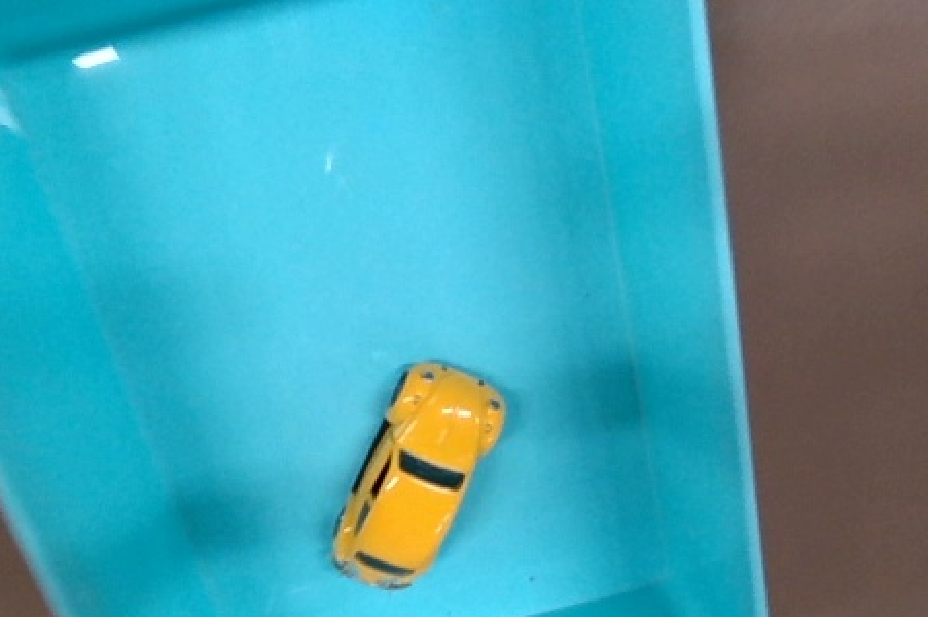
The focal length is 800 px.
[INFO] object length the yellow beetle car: 10 cm
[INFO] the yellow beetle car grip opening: 4 cm
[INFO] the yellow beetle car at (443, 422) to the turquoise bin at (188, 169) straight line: 14 cm
